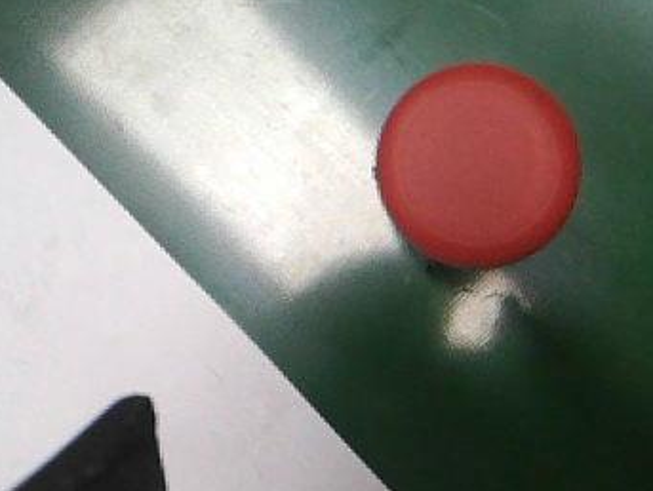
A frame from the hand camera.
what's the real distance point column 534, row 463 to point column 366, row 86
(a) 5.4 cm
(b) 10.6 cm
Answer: (b) 10.6 cm
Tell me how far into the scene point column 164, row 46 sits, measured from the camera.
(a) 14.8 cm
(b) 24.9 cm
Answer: (b) 24.9 cm
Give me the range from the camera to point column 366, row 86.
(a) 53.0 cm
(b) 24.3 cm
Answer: (b) 24.3 cm
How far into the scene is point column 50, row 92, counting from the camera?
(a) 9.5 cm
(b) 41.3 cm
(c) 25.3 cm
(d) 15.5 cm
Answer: (c) 25.3 cm
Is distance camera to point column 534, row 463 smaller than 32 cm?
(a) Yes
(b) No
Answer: (a) Yes
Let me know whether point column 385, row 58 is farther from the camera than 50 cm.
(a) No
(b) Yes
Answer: (a) No
